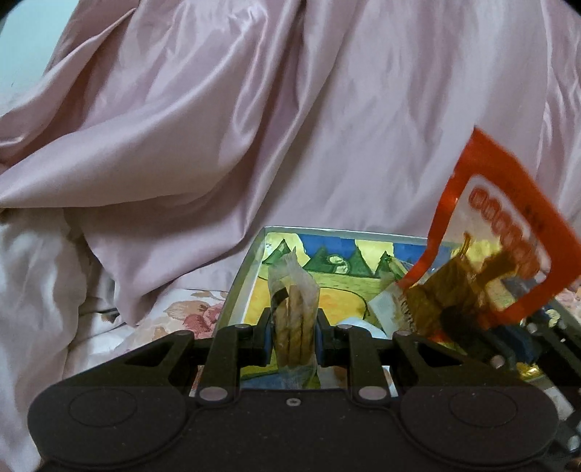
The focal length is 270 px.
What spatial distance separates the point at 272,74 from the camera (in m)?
0.232

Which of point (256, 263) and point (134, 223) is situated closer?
point (134, 223)

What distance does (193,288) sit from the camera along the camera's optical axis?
0.849 ft

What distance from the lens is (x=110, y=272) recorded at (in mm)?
220

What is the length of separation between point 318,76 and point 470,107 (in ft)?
0.766

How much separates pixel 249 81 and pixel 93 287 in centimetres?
27.3

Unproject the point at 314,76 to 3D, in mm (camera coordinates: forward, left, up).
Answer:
(243, -22, 183)

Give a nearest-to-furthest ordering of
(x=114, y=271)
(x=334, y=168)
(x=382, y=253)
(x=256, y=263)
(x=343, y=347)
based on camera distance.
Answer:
(x=343, y=347), (x=114, y=271), (x=256, y=263), (x=382, y=253), (x=334, y=168)

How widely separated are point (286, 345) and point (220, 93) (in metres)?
0.214

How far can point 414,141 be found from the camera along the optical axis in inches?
13.55

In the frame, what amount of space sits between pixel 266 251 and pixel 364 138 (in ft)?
0.702

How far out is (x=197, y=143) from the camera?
20.8 centimetres

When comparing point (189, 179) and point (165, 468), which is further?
point (189, 179)

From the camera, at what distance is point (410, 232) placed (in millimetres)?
406

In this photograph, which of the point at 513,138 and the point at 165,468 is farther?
the point at 513,138

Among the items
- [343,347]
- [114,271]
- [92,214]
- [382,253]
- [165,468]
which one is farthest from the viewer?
[382,253]

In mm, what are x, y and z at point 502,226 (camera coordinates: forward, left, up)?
(96, -94, 11)

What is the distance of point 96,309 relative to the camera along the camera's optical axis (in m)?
0.239

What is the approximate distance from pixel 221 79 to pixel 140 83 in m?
0.122

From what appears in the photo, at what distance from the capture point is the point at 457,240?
0.412 ft

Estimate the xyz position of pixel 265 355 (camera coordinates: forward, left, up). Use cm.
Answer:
(9.8, 1.1, -4.0)

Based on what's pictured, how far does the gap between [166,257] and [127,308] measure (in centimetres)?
7.1

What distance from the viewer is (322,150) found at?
37.2 centimetres
